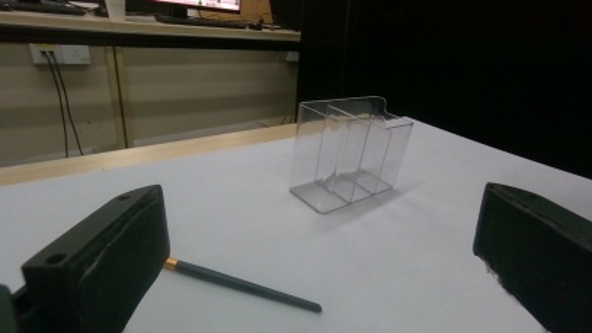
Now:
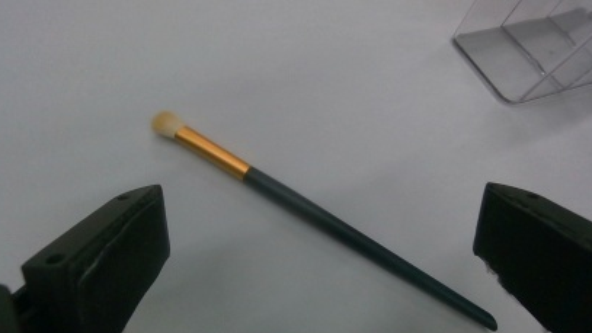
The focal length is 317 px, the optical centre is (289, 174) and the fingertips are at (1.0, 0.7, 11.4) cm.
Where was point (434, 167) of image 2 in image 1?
[284, 248]
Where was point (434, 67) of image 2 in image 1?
[281, 204]
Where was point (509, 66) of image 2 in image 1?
[321, 197]
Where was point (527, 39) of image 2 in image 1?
[330, 184]
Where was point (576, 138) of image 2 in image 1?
[360, 223]
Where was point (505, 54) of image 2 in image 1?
[318, 192]
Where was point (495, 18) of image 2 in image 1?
[309, 177]
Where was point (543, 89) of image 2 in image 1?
[340, 204]
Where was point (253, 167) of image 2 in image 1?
[180, 260]
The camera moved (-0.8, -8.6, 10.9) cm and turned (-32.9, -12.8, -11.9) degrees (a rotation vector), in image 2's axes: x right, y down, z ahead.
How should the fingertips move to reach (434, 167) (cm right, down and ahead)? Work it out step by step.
In image 1: (284, 248)
Lens distortion: small
With the camera's turn undone = (284, 248) rotated by (32.9, 12.8, 11.9) degrees = (362, 66)
Parallax in y = 66 − 167 = -101 px
Pixels from centre = 66 − 174 = -108 px
Depth = (focal length × move down − pixels from centre × move ahead) ÷ parallax = (317 × (-8.6) − (-108) × 10.9) ÷ (-101) = (-2726.2 − (-1177.2)) ÷ (-101) = -1549 ÷ (-101) = 15.3 cm
Right of the camera = (x − centre x) × depth ÷ focal length = (434 − 289) × 15.3 ÷ 317 = 7.0 cm
Down from the camera = (y − centre y) × depth ÷ focal length = (167 − 174) × 15.3 ÷ 317 = -0.3 cm
Offset = (right, down, depth) − fingertips = (7.0, -0.3, 15.3) − (1.0, 0.7, 11.4) = (6.0, -1.0, 3.9) cm
Would the fingertips close on that exact spot? no
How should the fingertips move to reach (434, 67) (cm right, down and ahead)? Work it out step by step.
In image 1: (281, 204)
Lens distortion: small
With the camera's turn undone = (281, 204) rotated by (32.9, 12.8, 11.9) degrees = (372, 14)
Parallax in x = 372 − 434 = -62 px
Pixels from centre = 372 − 289 = 83 px
Depth = (focal length × move right − pixels from centre × move ahead) ÷ parallax = (317 × (-0.8) − 83 × 10.9) ÷ (-62) = (-253.6 − 904.7) ÷ (-62) = -1158.3 ÷ (-62) = 18.7 cm
Right of the camera = (x − centre x) × depth ÷ focal length = (434 − 289) × 18.7 ÷ 317 = 8.6 cm
Down from the camera = (y − centre y) × depth ÷ focal length = (67 − 174) × 18.7 ÷ 317 = -6.3 cm
Offset = (right, down, depth) − fingertips = (8.6, -6.3, 18.7) − (1.0, 0.7, 11.4) = (7.6, -7.0, 7.3) cm
Would the fingertips close on that exact spot? no
